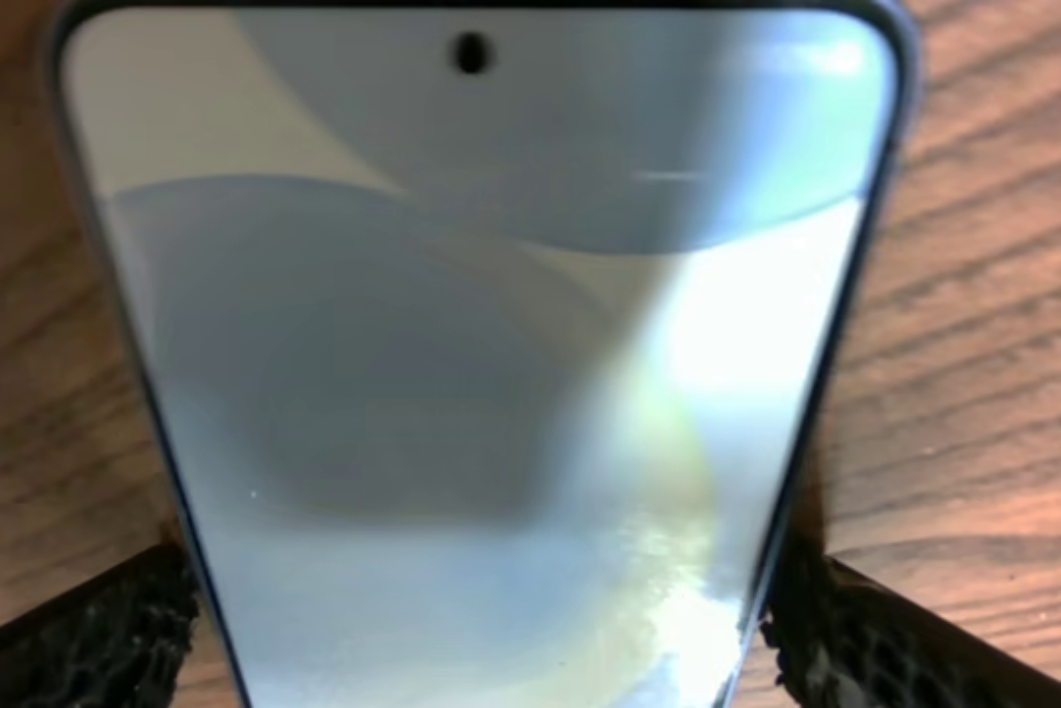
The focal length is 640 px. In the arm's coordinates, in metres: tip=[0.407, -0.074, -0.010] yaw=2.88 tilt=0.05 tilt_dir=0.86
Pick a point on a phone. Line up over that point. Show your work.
Phone: pixel (480, 225)
Where the gripper would land: (486, 581)
Error right in the image ≈ -0.001 m
Error up in the image ≈ 0.057 m
Image right, in the arm's axes = (cos(yaw), sin(yaw)) = (cos(2.88), sin(2.88)) = (-0.966, 0.259)
Image up, in the arm's axes = (-sin(yaw), cos(yaw)) = (-0.259, -0.966)
Move = error right × image right + error up × image up = -0.001 × (-0.966, 0.259) + 0.057 × (-0.259, -0.966) = (-0.014, -0.055) m
New position = tip + move = (0.407, -0.074) + (-0.014, -0.055) = (0.393, -0.129) m
Distance to move = √((-0.014)² + (-0.055)²) = 0.057 m
Lined up before the move (within 0.02 m)? 0.057 ≥ 0.02, so no
